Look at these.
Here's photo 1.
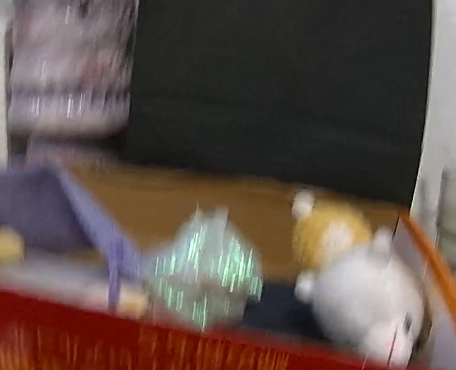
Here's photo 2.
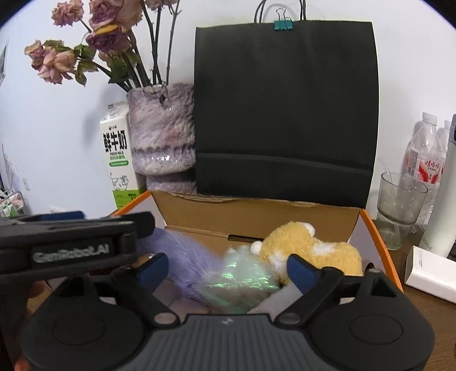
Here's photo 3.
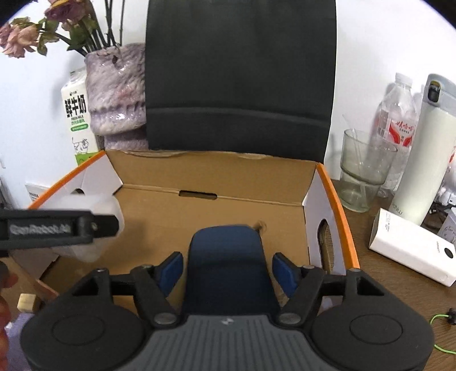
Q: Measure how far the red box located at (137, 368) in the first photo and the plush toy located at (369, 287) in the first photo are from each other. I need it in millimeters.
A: They're about 110 mm apart.
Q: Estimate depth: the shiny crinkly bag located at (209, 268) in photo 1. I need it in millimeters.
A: 233 mm, roughly.
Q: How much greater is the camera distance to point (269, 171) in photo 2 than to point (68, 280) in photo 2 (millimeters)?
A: 221 mm behind.
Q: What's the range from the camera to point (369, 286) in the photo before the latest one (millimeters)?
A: Its depth is about 68 mm.
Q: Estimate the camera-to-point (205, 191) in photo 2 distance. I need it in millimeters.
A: About 329 mm from the camera.
